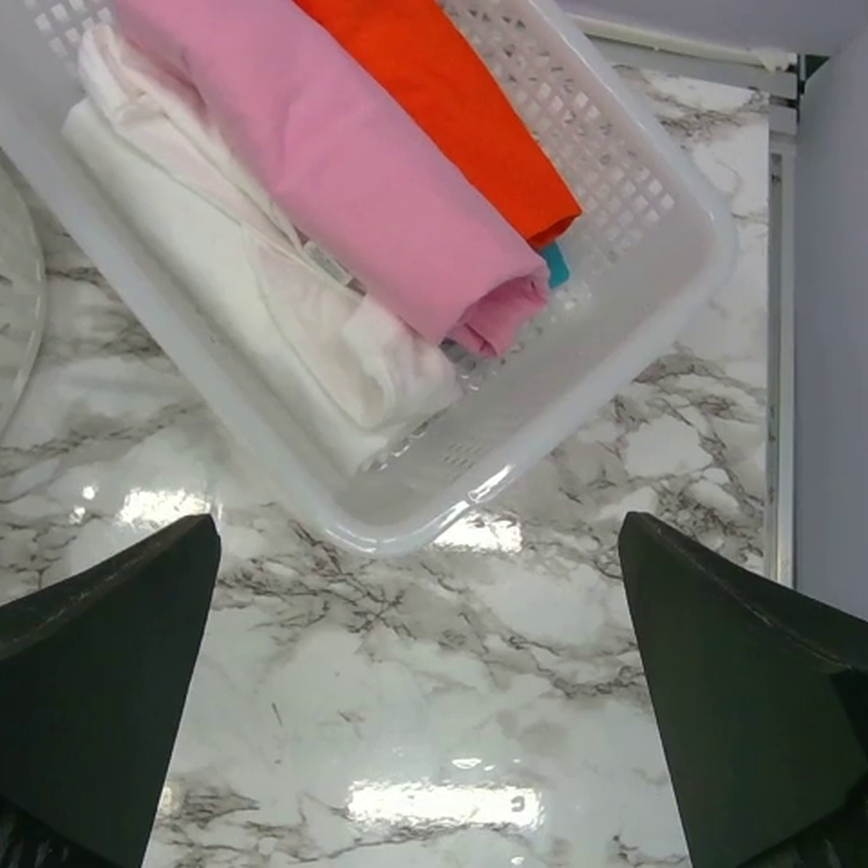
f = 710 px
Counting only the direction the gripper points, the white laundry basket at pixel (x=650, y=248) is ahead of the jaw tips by 25.3 centimeters.
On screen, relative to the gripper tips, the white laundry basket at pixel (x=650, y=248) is higher.
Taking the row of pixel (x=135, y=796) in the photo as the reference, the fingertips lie above it.
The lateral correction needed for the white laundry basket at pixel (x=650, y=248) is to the right.
